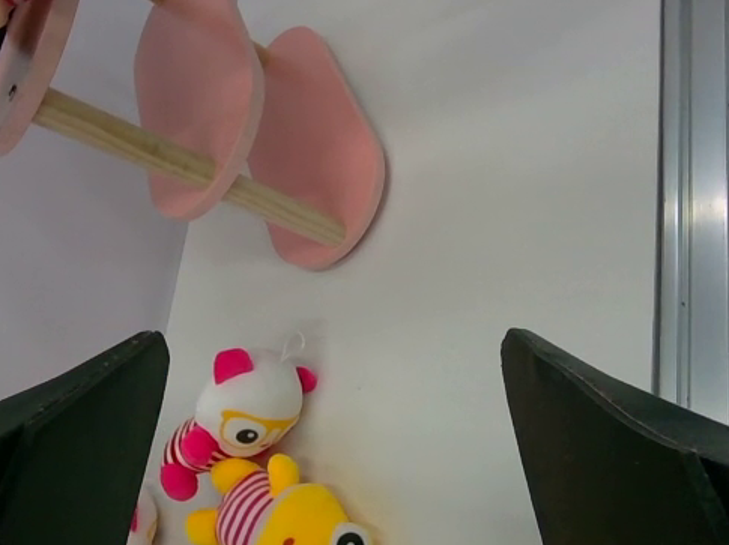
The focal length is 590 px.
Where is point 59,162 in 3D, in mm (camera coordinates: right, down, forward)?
(-441, -158, 817)

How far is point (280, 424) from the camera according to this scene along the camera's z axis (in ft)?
1.91

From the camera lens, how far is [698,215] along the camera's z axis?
1.368 ft

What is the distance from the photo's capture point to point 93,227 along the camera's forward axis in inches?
33.36

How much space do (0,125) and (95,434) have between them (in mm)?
403

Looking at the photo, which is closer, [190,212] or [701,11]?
[701,11]

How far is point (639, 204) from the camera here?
44.8cm

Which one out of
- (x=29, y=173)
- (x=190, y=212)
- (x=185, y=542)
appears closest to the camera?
(x=190, y=212)

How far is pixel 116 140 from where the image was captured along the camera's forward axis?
449mm

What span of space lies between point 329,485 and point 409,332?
0.17 metres

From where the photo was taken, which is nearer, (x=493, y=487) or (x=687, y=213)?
(x=687, y=213)

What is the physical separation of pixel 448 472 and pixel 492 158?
0.28 metres

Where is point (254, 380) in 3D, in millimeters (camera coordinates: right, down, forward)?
(-105, 103, 556)

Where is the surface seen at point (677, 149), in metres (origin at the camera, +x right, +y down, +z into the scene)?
(0.227, -0.090, 0.440)

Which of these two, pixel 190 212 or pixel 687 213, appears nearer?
pixel 687 213

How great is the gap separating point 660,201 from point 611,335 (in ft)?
0.34

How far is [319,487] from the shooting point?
548 millimetres

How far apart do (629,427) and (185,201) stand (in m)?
0.50

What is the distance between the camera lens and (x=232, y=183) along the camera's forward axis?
0.51 m

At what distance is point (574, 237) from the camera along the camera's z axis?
47.6 centimetres

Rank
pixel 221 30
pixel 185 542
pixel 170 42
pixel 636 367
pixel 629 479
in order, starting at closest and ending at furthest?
pixel 629 479, pixel 636 367, pixel 221 30, pixel 170 42, pixel 185 542

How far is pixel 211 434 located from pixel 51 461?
507mm

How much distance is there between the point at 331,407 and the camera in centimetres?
60.8
